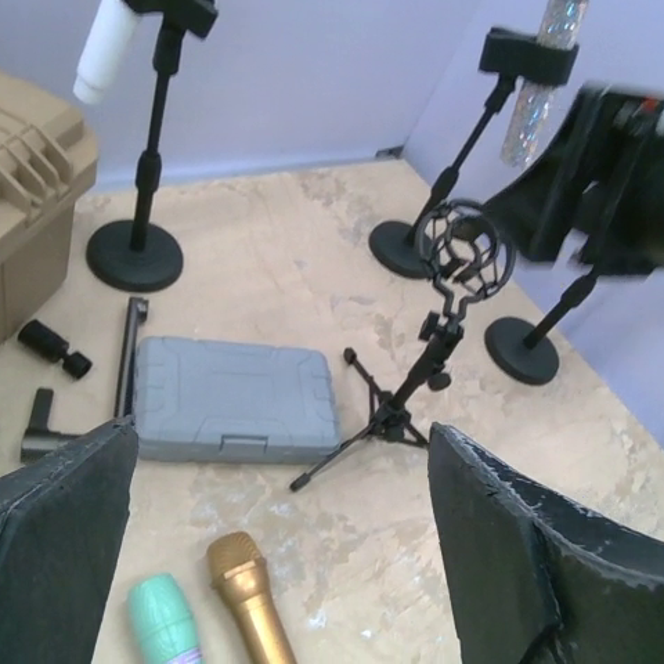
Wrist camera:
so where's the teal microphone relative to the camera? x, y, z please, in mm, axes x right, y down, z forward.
(-109, 218, 431)
